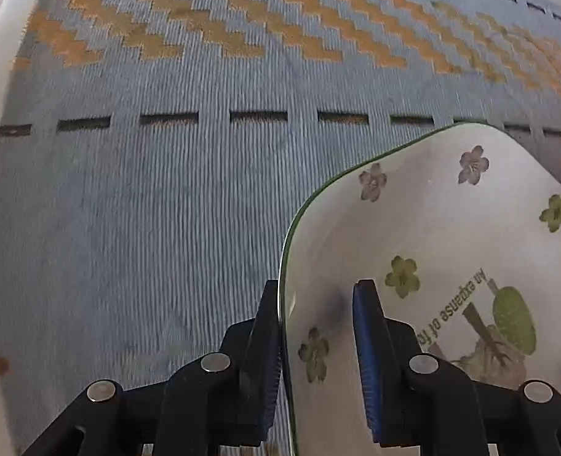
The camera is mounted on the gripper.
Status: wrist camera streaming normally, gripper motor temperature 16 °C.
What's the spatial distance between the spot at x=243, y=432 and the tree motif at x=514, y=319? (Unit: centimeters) 14.6cm
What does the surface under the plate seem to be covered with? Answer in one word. Fabric
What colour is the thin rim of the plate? Green
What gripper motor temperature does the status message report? The reported gripper motor temperature is 16 °C.
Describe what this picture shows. A pale plate decorated with small flowers and a tree lies on a grey patterned cloth, with dark gripper fingers reaching in from the bottom edge.
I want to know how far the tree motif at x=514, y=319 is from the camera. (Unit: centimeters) 15.3cm
